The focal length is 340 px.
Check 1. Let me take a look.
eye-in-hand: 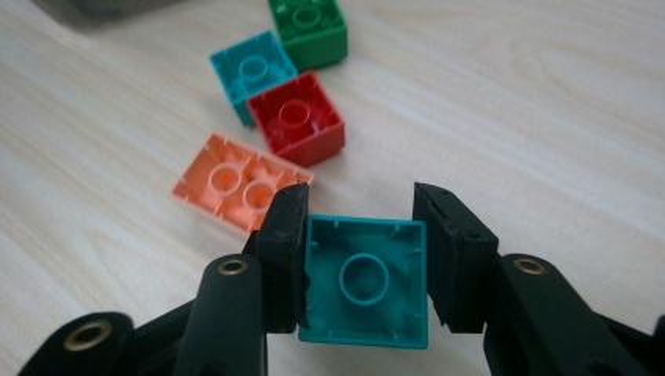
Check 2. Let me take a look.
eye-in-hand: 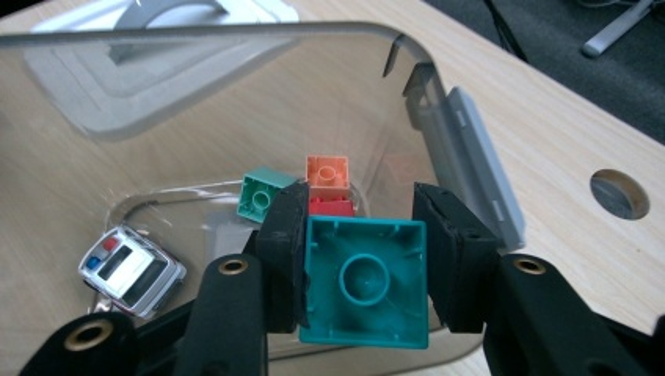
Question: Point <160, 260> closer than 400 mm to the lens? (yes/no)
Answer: Yes

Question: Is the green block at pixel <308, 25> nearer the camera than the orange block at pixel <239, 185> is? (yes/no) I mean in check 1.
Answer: No

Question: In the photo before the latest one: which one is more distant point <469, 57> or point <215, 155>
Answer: point <469, 57>

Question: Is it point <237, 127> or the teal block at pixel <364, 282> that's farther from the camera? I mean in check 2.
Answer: point <237, 127>

